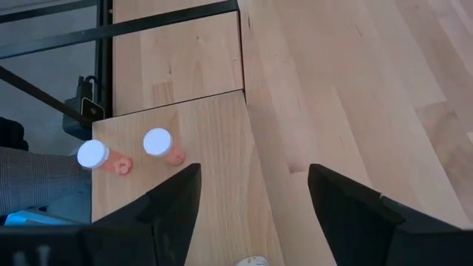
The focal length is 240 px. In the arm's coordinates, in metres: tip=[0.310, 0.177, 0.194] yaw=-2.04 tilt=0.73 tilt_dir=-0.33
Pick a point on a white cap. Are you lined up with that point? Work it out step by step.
White cap: at (94, 151)
Spot straight below the gripper: (265, 201)
Error right in the picture ≈ -0.158 m
Error up in the picture ≈ 0.041 m
Picture right, in the arm's axes = (cos(yaw), sin(yaw)) = (cos(-2.04), sin(-2.04)) = (-0.452, -0.892)
Picture up, in the arm's axes = (-sin(yaw), cos(yaw)) = (0.892, -0.452)
Move = error right × picture right + error up × picture up = -0.158 × (-0.452, -0.892) + 0.041 × (0.892, -0.452) = (0.108, 0.122) m
Goal = tip + move = (0.310, 0.177) + (0.108, 0.122) = (0.418, 0.299) m
Distance to move = √(0.108² + 0.122²) = 0.163 m
Lined up (within 0.02 m)? 0.163 ≥ 0.02, so no
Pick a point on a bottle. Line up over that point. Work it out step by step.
Bottle: at (160, 147)
Spot straight below the gripper: (265, 201)
Error right in the picture ≈ -0.094 m
Error up in the picture ≈ 0.044 m
Picture right, in the arm's axes = (cos(yaw), sin(yaw)) = (cos(-2.04), sin(-2.04)) = (-0.452, -0.892)
Picture up, in the arm's axes = (-sin(yaw), cos(yaw)) = (0.892, -0.452)
Move = error right × picture right + error up × picture up = -0.094 × (-0.452, -0.892) + 0.044 × (0.892, -0.452) = (0.082, 0.064) m
Goal = tip + move = (0.310, 0.177) + (0.082, 0.064) = (0.392, 0.241) m
Distance to move = √(0.082² + 0.064²) = 0.104 m
Lined up before the move (within 0.02 m)? 0.104 ≥ 0.02, so no
